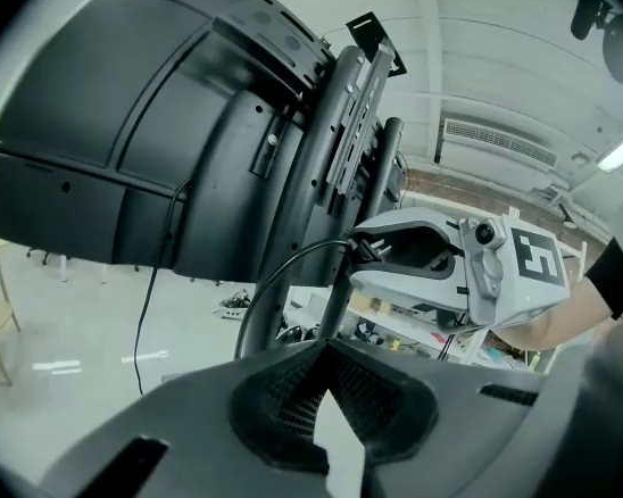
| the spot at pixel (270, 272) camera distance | 22.1 centimeters |
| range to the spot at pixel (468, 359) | 100.1 centimeters |
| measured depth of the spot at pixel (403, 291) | 10.8 centimeters |
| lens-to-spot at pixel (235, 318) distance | 179.3 centimeters |
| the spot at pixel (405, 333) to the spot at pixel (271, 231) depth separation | 113.3 centimeters |
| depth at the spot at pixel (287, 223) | 21.9 centimeters |
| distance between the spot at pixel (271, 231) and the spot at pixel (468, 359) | 192.5 centimeters |
